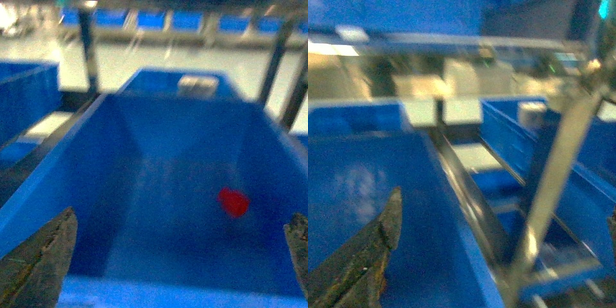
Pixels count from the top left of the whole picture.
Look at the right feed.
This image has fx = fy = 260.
**Tell me if the rack located at (557,173) is further right than the fingers.
1. Yes 2. No**
1. Yes

**What distance along the pointing axis separates the jaws from the rack located at (557,173)?
1. 11.7 cm 2. 18.6 cm**
2. 18.6 cm

